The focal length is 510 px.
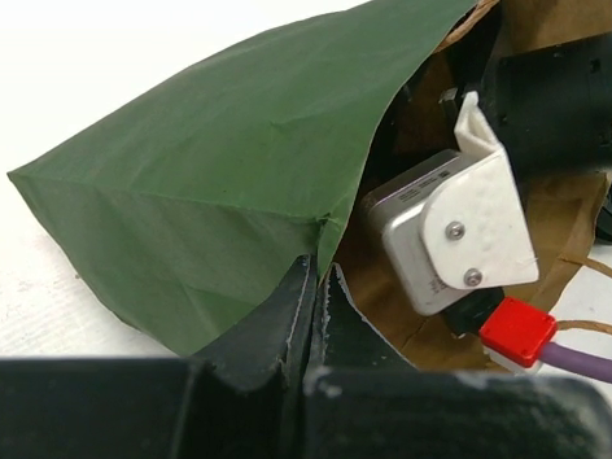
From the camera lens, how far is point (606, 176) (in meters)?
0.239

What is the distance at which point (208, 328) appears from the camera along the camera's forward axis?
0.211 m

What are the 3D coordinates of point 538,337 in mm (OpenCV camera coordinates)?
(72, 34, 155)

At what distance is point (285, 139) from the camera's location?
151mm

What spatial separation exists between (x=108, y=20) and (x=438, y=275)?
17.77 inches

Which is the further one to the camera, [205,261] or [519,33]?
[519,33]

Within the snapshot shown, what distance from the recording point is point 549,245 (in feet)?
0.808

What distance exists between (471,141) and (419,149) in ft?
0.177

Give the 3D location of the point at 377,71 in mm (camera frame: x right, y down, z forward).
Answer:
(21, -45, 144)

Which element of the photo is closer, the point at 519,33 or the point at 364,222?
the point at 364,222

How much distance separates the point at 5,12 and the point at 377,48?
443mm

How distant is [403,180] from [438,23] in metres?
0.049

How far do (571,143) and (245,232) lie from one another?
0.129m

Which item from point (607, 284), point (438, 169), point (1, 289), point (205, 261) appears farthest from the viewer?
point (607, 284)

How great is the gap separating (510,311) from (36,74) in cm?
43.2

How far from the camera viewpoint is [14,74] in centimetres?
43.3

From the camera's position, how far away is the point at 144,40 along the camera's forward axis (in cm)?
47.9

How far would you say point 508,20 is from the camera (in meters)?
0.205

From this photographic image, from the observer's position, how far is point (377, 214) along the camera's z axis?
0.155 metres

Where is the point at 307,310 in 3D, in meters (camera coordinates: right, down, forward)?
(0.001, 0.016, 0.103)

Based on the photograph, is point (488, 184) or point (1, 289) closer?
point (488, 184)

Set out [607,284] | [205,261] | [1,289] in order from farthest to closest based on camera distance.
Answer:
[607,284], [1,289], [205,261]

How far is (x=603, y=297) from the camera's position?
1.465 feet
